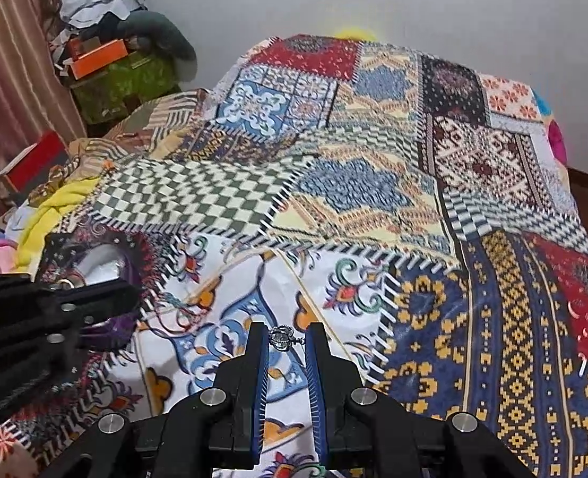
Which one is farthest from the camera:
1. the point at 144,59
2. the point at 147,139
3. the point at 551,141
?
the point at 144,59

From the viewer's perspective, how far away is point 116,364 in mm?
226

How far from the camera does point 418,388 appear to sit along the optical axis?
0.17 meters

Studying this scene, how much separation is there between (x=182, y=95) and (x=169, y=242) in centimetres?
93.7

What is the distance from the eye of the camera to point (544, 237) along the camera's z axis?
30.8cm

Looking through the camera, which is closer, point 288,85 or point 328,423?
point 328,423

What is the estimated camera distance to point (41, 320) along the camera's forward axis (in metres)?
0.12

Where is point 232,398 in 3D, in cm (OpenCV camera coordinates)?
(-1.6, 4.1, 7.7)

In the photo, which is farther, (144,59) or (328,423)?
(144,59)

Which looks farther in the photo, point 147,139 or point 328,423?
point 147,139

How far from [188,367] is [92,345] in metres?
0.09

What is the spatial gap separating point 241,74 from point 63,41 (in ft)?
5.11

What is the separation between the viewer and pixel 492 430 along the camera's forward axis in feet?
0.43

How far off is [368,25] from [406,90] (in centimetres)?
86.6

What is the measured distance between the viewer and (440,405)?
15.6 centimetres

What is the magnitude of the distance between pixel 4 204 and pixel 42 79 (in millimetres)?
708

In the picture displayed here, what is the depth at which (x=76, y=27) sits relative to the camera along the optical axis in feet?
3.66

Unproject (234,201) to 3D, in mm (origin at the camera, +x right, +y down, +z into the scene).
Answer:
(-58, -37, 318)

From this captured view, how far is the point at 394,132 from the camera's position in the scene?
520 mm

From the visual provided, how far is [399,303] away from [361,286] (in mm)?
32

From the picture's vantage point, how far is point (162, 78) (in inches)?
60.29

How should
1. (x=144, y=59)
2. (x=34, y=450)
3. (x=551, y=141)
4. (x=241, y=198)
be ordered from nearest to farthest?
1. (x=34, y=450)
2. (x=241, y=198)
3. (x=551, y=141)
4. (x=144, y=59)

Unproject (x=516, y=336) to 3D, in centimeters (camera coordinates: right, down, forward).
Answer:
(14.5, 6.1, 17.0)
